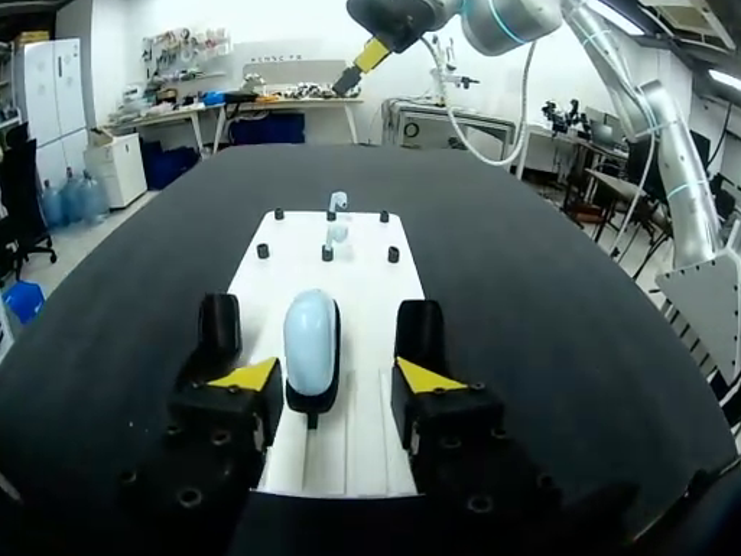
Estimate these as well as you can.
(1) Let's figure out how wide the light-blue earbud case is.
A. 4.6 cm
B. 9.3 cm
C. 1.1 cm
D. 2.3 cm
Solution: D.
(2) Which one is less deep in the scene, the white board or the black table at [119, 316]?
A. the white board
B. the black table
Solution: A.
